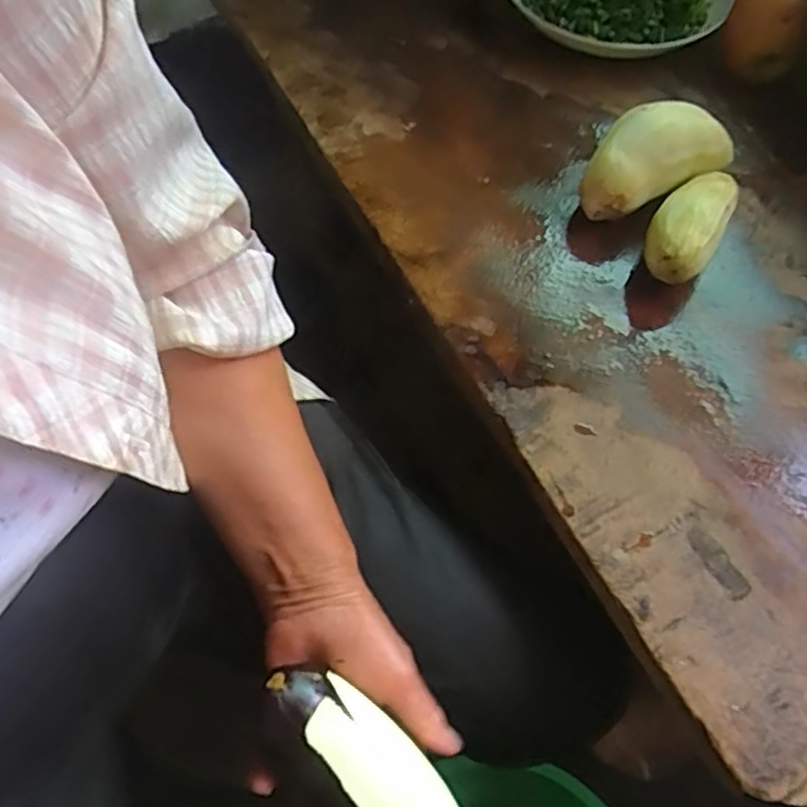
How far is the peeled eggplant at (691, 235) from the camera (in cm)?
45.7
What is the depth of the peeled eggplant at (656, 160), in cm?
47.7
